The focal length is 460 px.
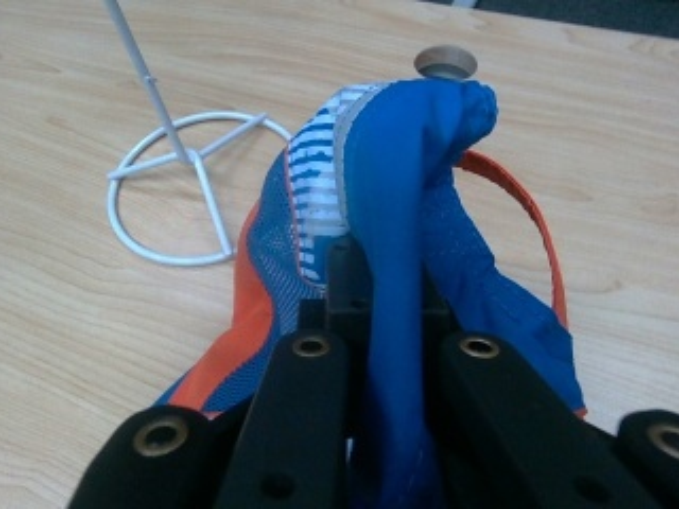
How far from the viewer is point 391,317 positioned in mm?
82

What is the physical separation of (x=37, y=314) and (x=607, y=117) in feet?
1.319

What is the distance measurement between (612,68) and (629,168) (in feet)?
0.339

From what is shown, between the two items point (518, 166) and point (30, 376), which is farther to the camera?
point (518, 166)

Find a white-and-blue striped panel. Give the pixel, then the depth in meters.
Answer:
(319, 181), 0.114 meters

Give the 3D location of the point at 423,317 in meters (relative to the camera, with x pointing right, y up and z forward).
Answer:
(0.015, -0.011, 0.082)

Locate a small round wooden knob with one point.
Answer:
(444,60)

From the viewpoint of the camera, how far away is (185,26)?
43.0cm

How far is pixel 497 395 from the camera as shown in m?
0.062

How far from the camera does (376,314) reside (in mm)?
83

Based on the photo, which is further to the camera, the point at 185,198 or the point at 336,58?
the point at 336,58

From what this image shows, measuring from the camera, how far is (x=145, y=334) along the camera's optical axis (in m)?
0.259

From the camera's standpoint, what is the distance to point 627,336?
24.8 centimetres

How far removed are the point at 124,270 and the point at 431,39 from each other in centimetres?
30.9

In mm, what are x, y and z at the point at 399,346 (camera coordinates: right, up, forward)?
(10, -16, 80)

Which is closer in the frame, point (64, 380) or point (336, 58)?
point (64, 380)

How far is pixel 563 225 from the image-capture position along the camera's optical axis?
0.287 m

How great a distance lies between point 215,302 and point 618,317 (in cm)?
22.4

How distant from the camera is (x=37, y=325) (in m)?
0.265
